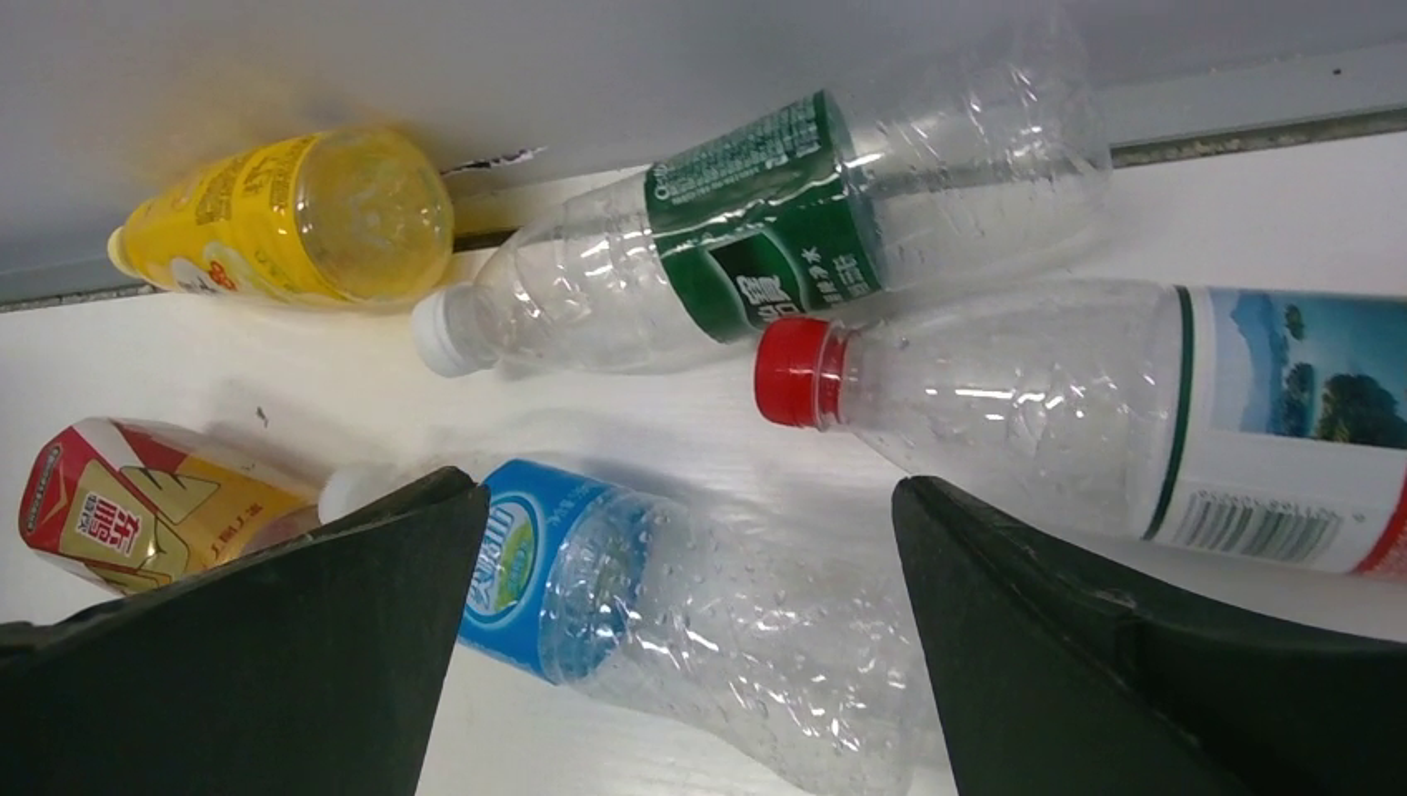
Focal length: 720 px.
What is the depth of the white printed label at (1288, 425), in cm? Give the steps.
Real size ~ 5.6 cm
Endpoints: (1277, 560), (1299, 294)
Apparent size = sqrt((1299 - 1277)**2 + (560 - 294)**2) = 267 px
Distance = focal length * real size / apparent size = 720 * 5.6 / 267 = 15.1 cm
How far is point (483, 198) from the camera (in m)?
0.319
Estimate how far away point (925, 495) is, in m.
0.133
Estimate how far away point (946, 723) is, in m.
0.120
